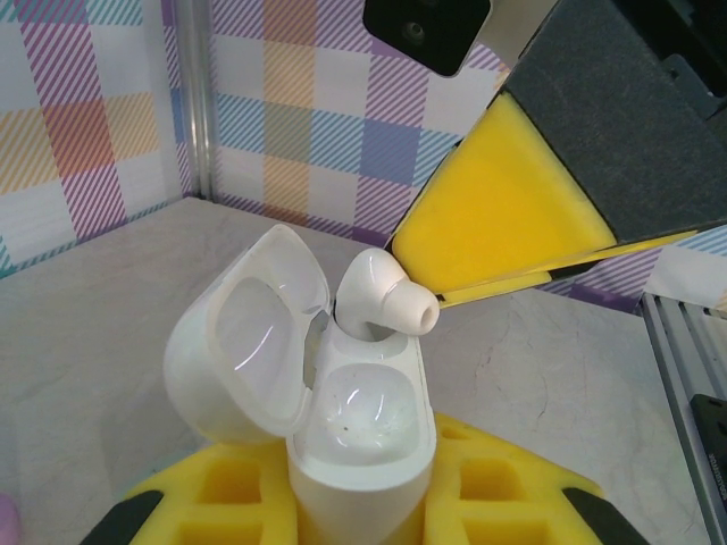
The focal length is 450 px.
[request] Camera-to-spot at pixel 477,235 range?
[reply] 8.7 centimetres
[request] i need the depth for the spot at pixel 223,123
[reply] 76.6 centimetres
[request] The spot at pixel 177,194 farther than the spot at pixel 633,337 by?
[reply] 26.4 centimetres
